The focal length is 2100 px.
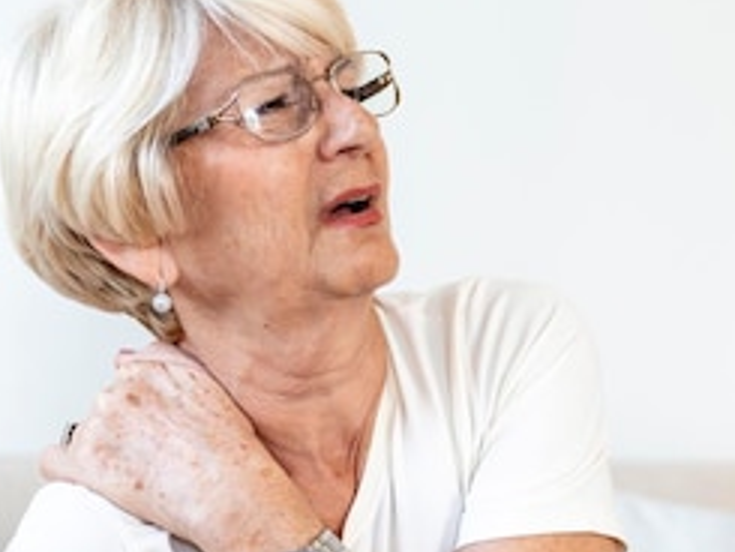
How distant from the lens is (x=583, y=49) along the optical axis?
2.37 metres

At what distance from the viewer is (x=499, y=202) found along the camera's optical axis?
2324 millimetres

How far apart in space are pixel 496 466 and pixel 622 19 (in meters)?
0.99

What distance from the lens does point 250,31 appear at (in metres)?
1.48

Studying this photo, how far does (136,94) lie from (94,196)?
78mm

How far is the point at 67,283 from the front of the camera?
1573 mm

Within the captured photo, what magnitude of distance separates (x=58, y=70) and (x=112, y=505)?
304mm

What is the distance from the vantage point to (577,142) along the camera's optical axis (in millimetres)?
2371

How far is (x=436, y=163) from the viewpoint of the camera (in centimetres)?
229

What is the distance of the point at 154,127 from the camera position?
1461mm

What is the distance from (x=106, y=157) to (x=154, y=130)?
1.5 inches

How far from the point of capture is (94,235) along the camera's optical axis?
1.50 m

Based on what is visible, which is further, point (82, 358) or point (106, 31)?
point (82, 358)

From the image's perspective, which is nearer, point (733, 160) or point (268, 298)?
point (268, 298)

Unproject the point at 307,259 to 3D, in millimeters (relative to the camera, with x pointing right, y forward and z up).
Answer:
(-42, 1475, 11)

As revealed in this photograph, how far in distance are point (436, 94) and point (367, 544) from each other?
873 mm

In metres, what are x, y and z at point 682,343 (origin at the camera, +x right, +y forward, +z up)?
(0.37, 2.44, -0.08)

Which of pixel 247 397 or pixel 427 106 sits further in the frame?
pixel 427 106

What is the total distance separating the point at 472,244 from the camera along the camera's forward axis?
2.31 meters

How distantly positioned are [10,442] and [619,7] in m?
0.85

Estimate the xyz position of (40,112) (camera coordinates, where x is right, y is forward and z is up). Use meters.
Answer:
(-0.23, 1.49, 0.11)
